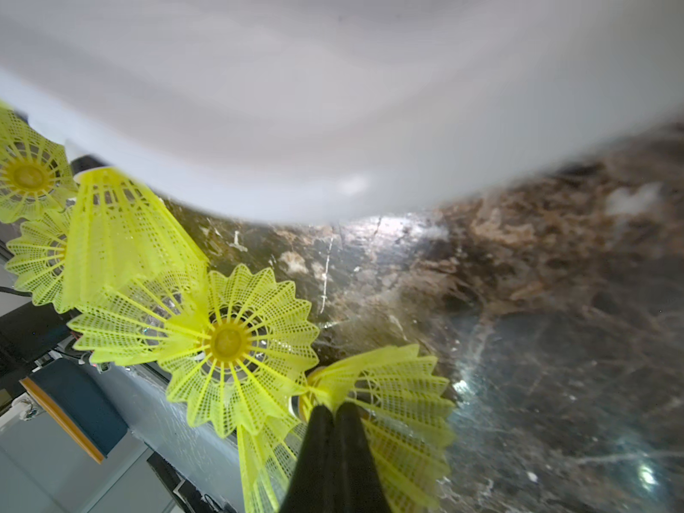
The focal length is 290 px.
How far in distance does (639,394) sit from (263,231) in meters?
0.139

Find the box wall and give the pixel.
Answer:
[325,111]

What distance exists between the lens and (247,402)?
130 mm

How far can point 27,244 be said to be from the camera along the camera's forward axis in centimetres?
16.7

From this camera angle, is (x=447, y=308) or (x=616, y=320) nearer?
(x=616, y=320)

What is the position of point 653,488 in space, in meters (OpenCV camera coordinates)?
(0.104, 0.072, 0.099)

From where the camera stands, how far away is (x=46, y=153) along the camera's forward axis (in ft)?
0.632

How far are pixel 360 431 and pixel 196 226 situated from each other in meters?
0.126

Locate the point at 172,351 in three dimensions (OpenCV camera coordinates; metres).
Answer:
(-0.080, 0.042, 0.133)

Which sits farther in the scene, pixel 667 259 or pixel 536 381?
pixel 536 381

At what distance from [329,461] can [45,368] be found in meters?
0.848

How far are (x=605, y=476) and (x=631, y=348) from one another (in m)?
0.057

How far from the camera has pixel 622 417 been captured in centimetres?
9.2

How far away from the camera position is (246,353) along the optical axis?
0.440 ft

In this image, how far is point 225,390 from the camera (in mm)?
132

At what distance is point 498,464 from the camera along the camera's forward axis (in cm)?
12.9

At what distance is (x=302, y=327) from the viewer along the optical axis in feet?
0.452

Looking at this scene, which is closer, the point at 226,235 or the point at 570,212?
the point at 570,212
